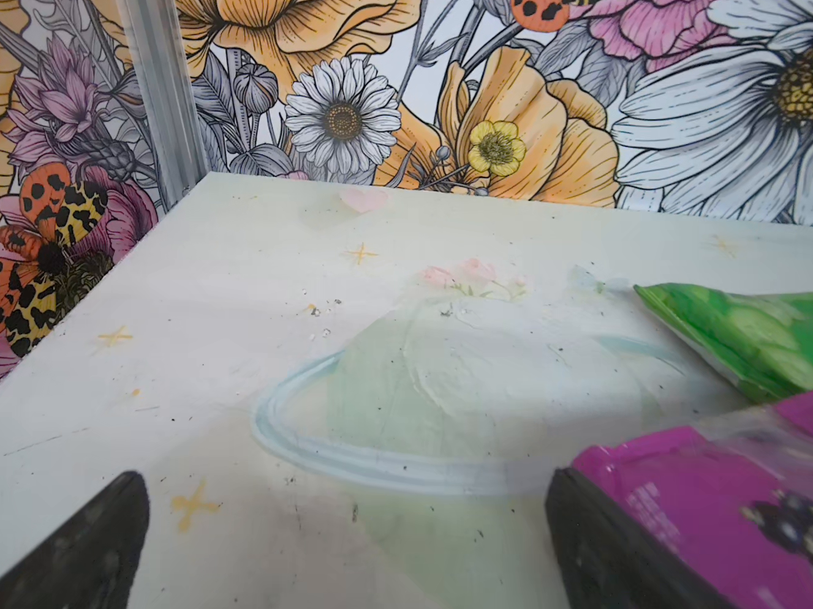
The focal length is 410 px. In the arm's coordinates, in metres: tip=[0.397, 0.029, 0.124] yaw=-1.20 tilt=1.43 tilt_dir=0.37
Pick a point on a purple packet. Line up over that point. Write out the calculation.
Purple packet: pixel (796, 512)
Going straight down, the gripper lands: below the image
Gap right in the image: about 0.147 m
Gap up in the image: about 0.017 m
Image right, in the arm's axes = (cos(yaw), sin(yaw)) = (cos(-1.20), sin(-1.20)) = (0.362, -0.932)
Image up, in the arm's axes = (-sin(yaw), cos(yaw)) = (0.932, 0.362)
Move = gap right * image right + gap up * image up = 0.147 * (0.362, -0.932) + 0.017 * (0.932, 0.362) = (0.069, -0.131) m
Goal = tip + move = (0.397, 0.029) + (0.069, -0.131) = (0.466, -0.102) m
Length of the move = sqrt(0.069^2 + (-0.131)^2) = 0.148 m
Already lined up (within 0.02 m)? 0.148 >= 0.02, so no
